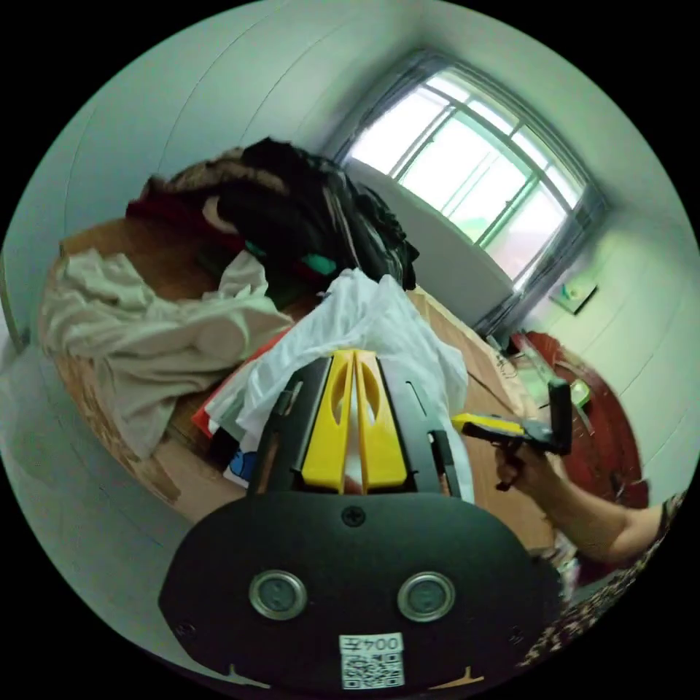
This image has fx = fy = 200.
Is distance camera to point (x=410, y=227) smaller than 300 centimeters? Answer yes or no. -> yes
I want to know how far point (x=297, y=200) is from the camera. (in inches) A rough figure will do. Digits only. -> 18
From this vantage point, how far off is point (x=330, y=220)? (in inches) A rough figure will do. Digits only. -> 22
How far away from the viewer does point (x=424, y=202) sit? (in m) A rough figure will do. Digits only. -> 1.86
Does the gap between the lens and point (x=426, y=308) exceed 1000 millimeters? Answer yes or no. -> yes
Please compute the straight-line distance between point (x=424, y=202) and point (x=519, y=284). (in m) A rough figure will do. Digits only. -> 1.58
